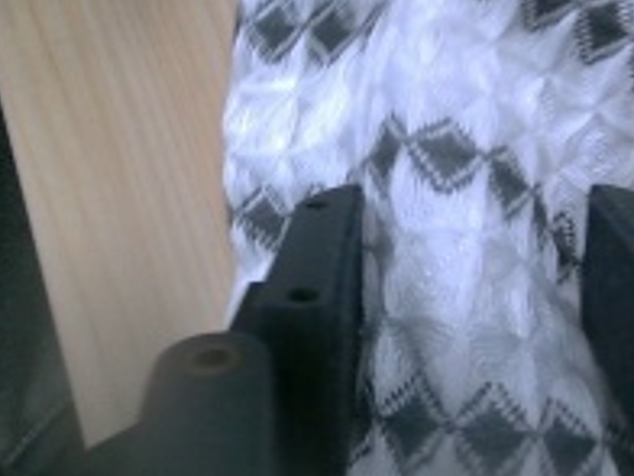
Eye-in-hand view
Q: Please identify which of the surface at (147, 121) and the towel seen at (506, 56) is nearest the camera.
A: the towel seen at (506, 56)
Q: Quick one: depth of the surface at (444, 377)?
A: 8.6 cm
Q: How far away does the surface at (428, 322) sit from the point where this was shot?
A: 8.8 cm
Q: Which of these is closer to the viewer: the surface at (166, 118) or the surface at (441, 192)?
A: the surface at (441, 192)
Q: Which is at less depth: the surface at (173, 182) or the surface at (467, 30)?
A: the surface at (467, 30)
Q: Report the point-to-point distance between the surface at (173, 182) and the towel seen at (506, 56).
A: 8.9 cm
